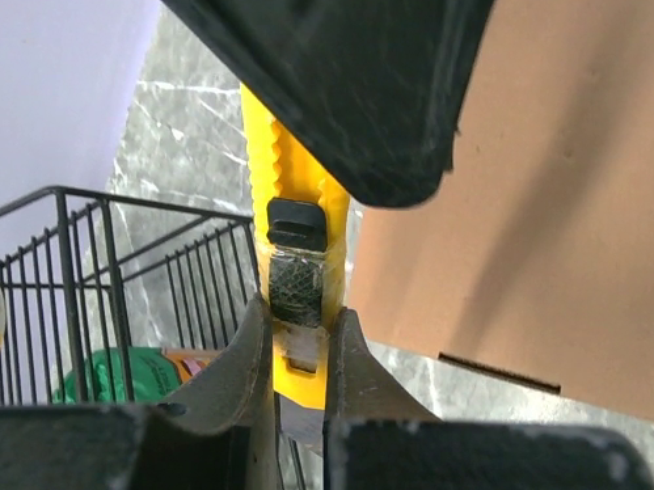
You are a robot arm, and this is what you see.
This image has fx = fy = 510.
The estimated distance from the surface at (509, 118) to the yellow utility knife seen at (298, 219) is 0.174 m.
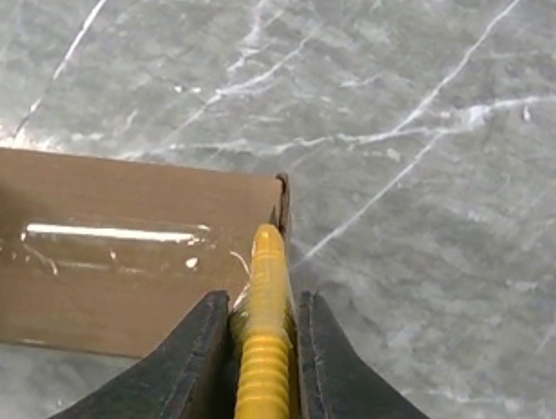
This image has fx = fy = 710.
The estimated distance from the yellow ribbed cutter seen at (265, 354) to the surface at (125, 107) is 0.328 m.
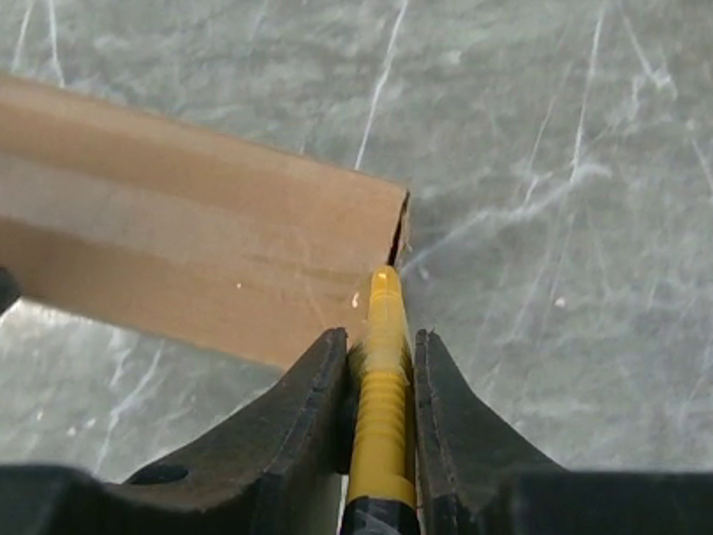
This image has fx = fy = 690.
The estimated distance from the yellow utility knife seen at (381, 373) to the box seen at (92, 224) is 0.113 m.
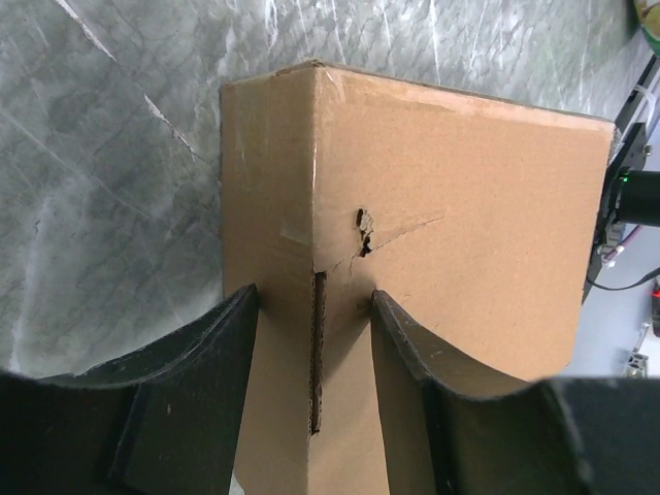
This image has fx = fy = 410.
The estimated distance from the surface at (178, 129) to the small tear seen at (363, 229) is 0.080 m.
